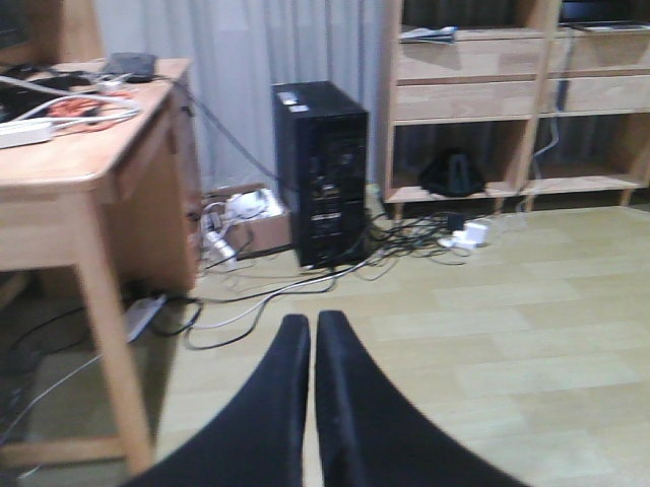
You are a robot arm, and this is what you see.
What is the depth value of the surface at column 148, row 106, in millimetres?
1183mm.

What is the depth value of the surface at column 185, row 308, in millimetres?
1687mm.

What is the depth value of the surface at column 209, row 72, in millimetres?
2174mm.

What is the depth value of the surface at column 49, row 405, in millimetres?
1319mm.

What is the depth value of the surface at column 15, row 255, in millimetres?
851mm.

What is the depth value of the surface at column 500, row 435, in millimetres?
1202mm.

